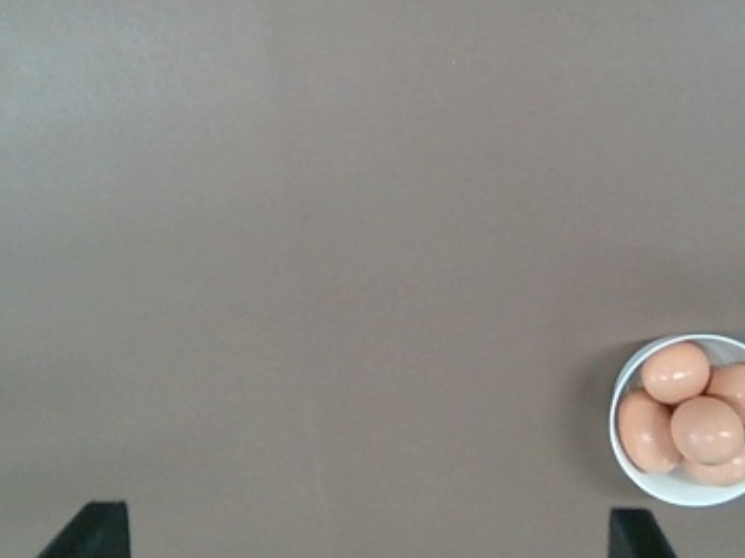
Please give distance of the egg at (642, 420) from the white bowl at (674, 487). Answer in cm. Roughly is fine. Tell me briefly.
The distance is about 5 cm.
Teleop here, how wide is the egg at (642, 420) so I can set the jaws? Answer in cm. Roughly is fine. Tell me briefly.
I'd put it at 3 cm.
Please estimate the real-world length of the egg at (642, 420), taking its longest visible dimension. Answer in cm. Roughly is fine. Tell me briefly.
6 cm.
